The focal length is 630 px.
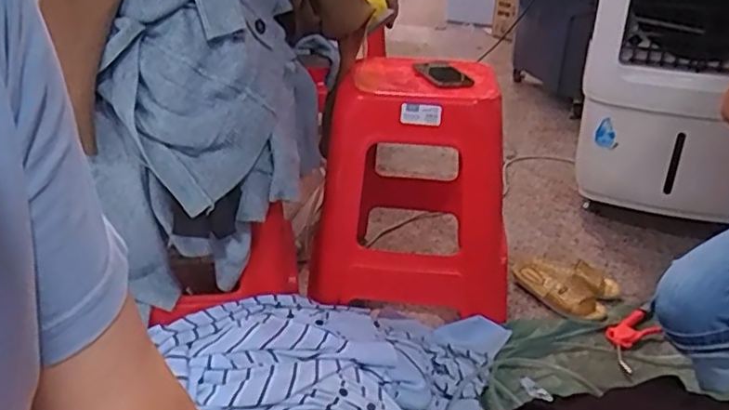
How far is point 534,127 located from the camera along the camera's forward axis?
2.302 m

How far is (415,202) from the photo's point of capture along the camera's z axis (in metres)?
1.489

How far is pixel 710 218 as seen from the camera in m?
1.481

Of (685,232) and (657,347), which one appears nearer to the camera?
(657,347)

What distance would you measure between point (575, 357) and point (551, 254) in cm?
38.9

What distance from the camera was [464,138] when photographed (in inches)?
43.52

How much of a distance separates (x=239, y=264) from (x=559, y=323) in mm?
657

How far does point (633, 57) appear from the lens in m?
1.461

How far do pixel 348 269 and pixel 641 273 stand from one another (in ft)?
2.270

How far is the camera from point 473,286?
1191 mm

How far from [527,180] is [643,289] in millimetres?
562

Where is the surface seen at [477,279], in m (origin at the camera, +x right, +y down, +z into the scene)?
(0.212, 0.139, 1.197)

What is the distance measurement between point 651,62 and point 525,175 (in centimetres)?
54.0

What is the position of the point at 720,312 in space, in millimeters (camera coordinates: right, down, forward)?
(475, 144, 858)

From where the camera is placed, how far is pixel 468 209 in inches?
46.74

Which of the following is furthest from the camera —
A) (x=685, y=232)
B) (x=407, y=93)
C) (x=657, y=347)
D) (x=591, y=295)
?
(x=685, y=232)

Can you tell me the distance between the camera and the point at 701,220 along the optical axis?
5.004ft

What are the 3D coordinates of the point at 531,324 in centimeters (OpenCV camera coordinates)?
(33.3, 23.7, 127.4)

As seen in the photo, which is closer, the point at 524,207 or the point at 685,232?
the point at 685,232

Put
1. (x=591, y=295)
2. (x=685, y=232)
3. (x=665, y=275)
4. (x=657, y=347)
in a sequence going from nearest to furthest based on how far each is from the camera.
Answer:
(x=665, y=275)
(x=657, y=347)
(x=591, y=295)
(x=685, y=232)

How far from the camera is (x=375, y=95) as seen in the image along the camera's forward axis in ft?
3.739

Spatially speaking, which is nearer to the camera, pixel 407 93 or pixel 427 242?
pixel 407 93

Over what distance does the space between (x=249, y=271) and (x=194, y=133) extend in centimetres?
30.7
